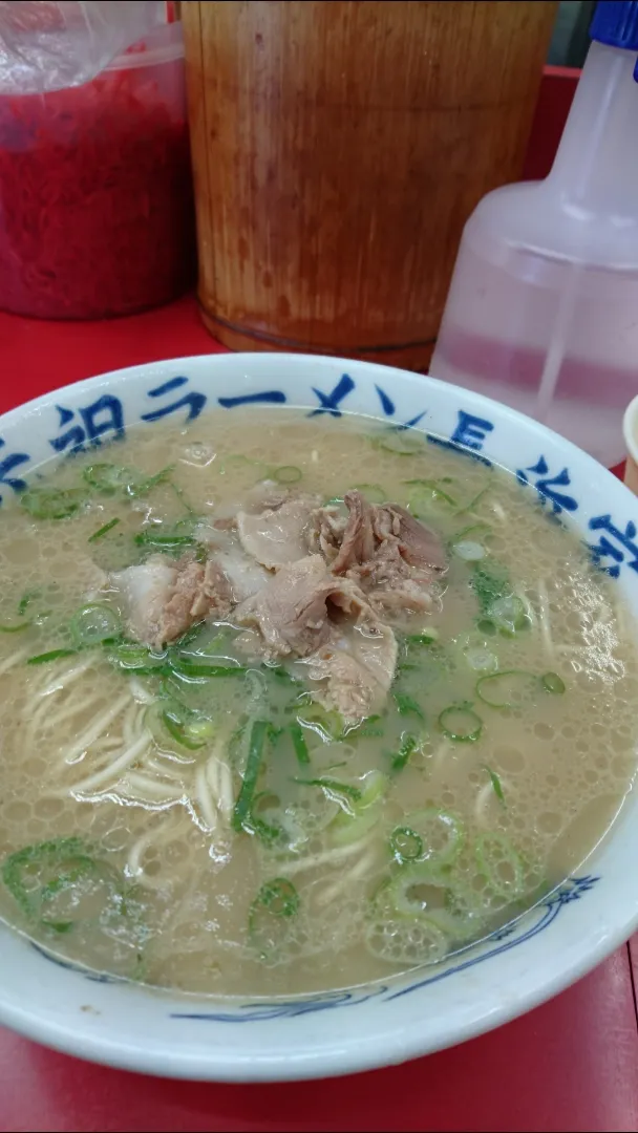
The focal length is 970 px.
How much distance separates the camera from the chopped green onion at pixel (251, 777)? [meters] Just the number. 0.284
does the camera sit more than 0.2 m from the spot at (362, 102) yes
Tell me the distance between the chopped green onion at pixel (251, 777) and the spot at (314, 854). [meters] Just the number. 0.029
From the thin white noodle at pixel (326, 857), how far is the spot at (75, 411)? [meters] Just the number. 0.205
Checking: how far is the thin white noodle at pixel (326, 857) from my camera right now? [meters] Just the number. 0.271
